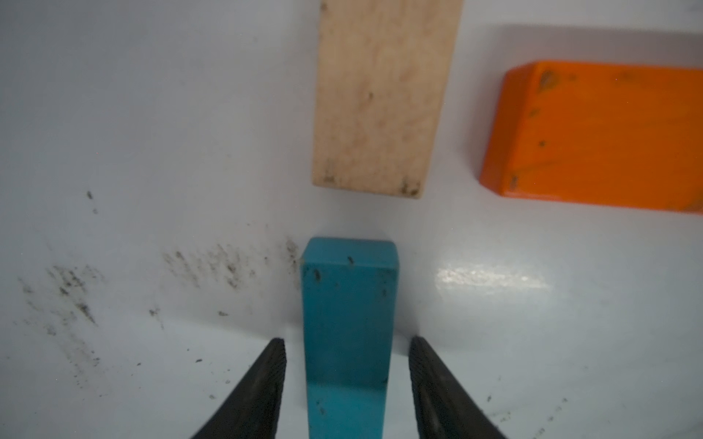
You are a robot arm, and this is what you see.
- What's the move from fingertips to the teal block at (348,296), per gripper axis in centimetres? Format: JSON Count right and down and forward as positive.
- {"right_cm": 0.0, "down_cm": -3.4, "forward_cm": -0.6}
